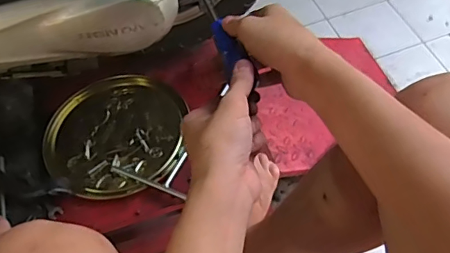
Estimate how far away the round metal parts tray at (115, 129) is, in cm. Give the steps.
Opposite edges: (41, 149), (184, 150)
True size ≈ 25.5 cm
Apparent size = √((184 − 41)² + (150 − 149)²) = 143 px
Focal length ≈ 480 px
Depth = focal length × true size / apparent size = 480 × 25.5 / 143 = 85.6 cm
